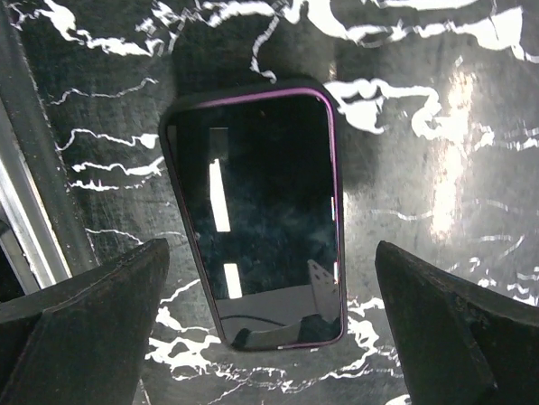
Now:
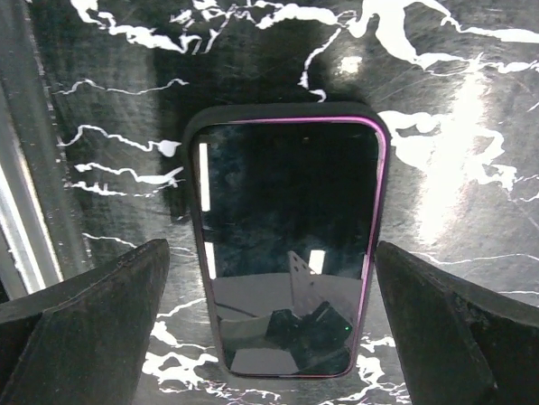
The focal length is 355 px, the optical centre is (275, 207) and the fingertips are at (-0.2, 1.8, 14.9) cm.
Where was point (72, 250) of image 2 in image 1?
[79, 251]
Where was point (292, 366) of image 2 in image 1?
[289, 335]
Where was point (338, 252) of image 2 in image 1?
[309, 215]
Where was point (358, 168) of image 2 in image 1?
[313, 135]
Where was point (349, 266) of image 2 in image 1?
[322, 227]
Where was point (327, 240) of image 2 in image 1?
[297, 205]
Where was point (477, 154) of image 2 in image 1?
[417, 111]
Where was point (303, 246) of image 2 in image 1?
[277, 213]
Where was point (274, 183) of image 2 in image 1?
[240, 155]
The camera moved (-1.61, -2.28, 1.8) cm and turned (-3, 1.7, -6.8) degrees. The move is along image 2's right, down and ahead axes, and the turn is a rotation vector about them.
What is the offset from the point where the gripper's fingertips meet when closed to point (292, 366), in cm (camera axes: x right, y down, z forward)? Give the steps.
Match in image 1: (289, 335)
Lens distortion: small
Without the rotation = (289, 335) rotated by (3, -1.7, 6.8) degrees = (264, 315)
Disparity in y = 315 - 366 = -51 px
Pixels from centre = 315 - 207 = 108 px
Depth = (focal length · move down - pixels from centre · move ahead) / disparity = (355 · (-2.28) - 108 · 1.8) / (-51) = (-809.4 - 194.4) / (-51) = -1003.8 / (-51) = 19.7 cm
Right of the camera = (x - centre x) · depth / focal length = (292 - 275) · 19.7 / 355 = 0.9 cm
Down from the camera = (y - centre y) · depth / focal length = (366 - 207) · 19.7 / 355 = 8.8 cm
Offset = (right, down, depth) - fingertips = (0.9, 8.8, 19.7) - (-0.2, 1.8, 14.9) = (1.1, 7.0, 4.8) cm
Would the fingertips close on that exact spot? no
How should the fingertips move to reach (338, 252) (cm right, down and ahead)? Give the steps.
Match in image 1: (309, 215)
Lens distortion: small
Without the rotation = (309, 215) rotated by (3, -1.7, 6.8) degrees = (298, 200)
Disparity in y = 200 - 252 = -52 px
Pixels from centre = 200 - 207 = -7 px
Depth = (focal length · move down - pixels from centre · move ahead) / disparity = (355 · (-2.28) - (-7) · 1.8) / (-52) = (-809.4 - (-12.6)) / (-52) = -796.8 / (-52) = 15.3 cm
Right of the camera = (x - centre x) · depth / focal length = (338 - 275) · 15.3 / 355 = 2.7 cm
Down from the camera = (y - centre y) · depth / focal length = (252 - 207) · 15.3 / 355 = 1.9 cm
Offset = (right, down, depth) - fingertips = (2.7, 1.9, 15.3) - (-0.2, 1.8, 14.9) = (2.9, 0.1, 0.4) cm
Would the fingertips close on that exact spot? maybe
